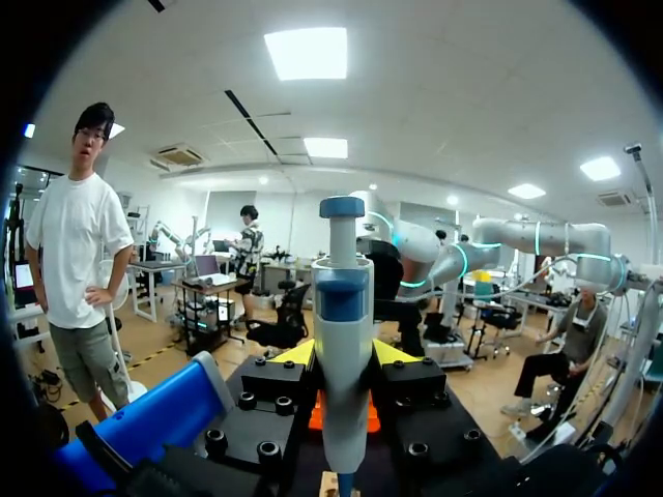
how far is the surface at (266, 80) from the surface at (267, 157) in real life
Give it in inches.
81.1 inches
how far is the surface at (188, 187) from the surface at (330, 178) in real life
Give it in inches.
153.1 inches
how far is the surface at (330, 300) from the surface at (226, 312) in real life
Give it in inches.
115.0 inches
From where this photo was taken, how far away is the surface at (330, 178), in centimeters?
410.2 centimeters
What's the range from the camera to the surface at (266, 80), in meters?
1.399 meters
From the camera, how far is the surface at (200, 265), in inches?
73.2 inches
